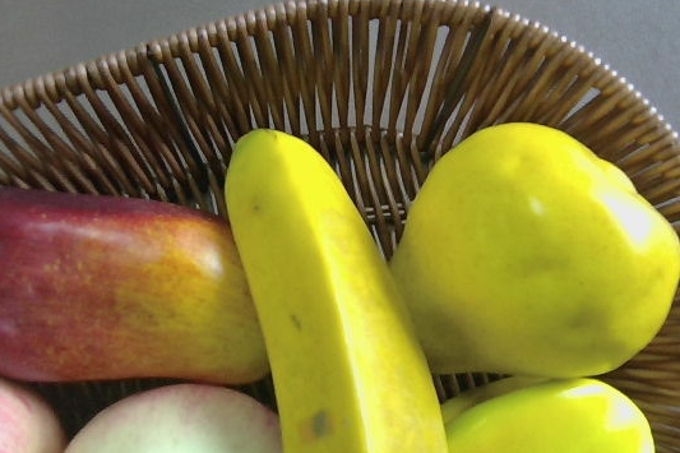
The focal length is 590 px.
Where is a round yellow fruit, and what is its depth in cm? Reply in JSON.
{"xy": [537, 267], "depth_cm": 15.1}
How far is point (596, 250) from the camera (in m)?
0.148
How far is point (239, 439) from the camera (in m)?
0.158
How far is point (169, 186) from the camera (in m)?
0.218
